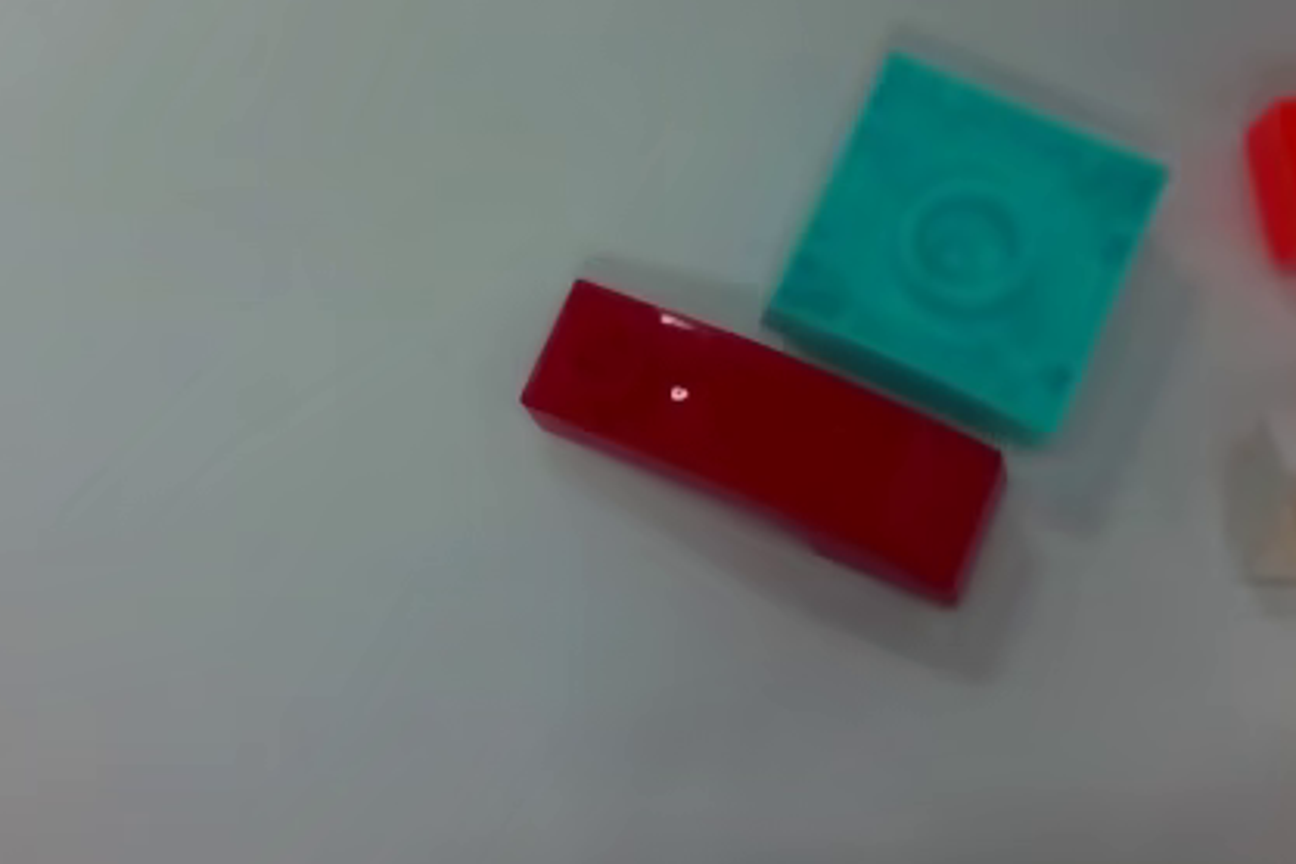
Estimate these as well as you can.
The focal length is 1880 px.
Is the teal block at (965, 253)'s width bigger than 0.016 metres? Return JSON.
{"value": true}
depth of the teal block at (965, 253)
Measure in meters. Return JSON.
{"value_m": 0.20}
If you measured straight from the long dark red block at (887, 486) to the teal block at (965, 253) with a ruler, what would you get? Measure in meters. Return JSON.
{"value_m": 0.03}
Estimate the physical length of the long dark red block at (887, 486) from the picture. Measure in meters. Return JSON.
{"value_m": 0.05}
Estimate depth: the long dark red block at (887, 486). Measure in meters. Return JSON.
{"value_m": 0.19}
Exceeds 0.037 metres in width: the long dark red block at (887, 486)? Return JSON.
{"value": false}
